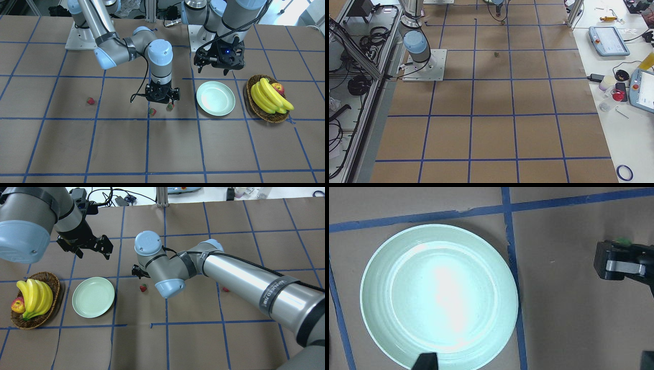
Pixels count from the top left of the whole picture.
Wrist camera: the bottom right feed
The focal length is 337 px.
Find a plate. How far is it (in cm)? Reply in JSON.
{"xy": [438, 298], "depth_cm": 43.7}
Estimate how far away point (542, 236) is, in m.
0.42
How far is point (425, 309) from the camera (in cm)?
44.0
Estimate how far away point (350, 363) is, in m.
0.47
